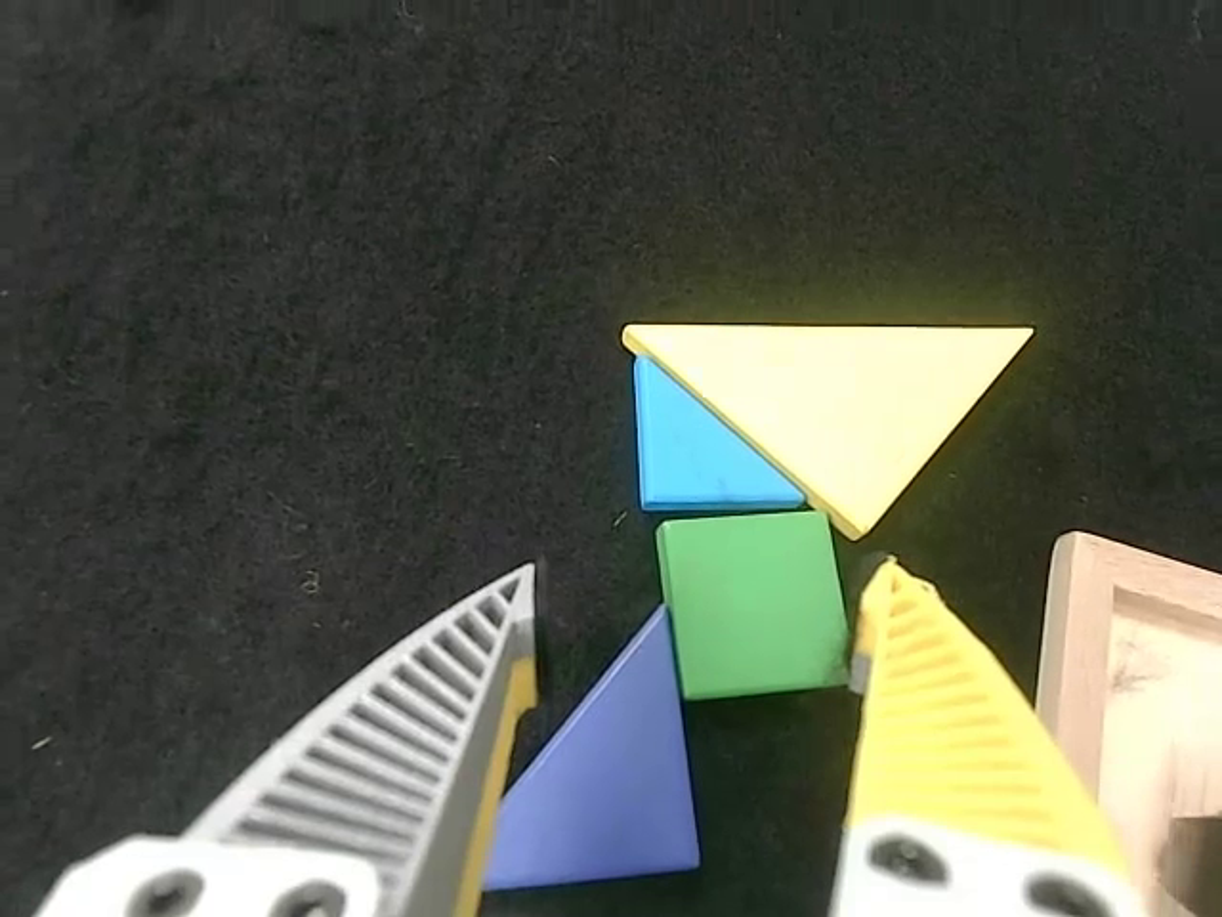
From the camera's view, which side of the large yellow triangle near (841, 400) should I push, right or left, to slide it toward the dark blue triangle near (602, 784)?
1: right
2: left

1

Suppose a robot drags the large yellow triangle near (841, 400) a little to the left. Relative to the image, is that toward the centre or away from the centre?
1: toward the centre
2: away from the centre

1

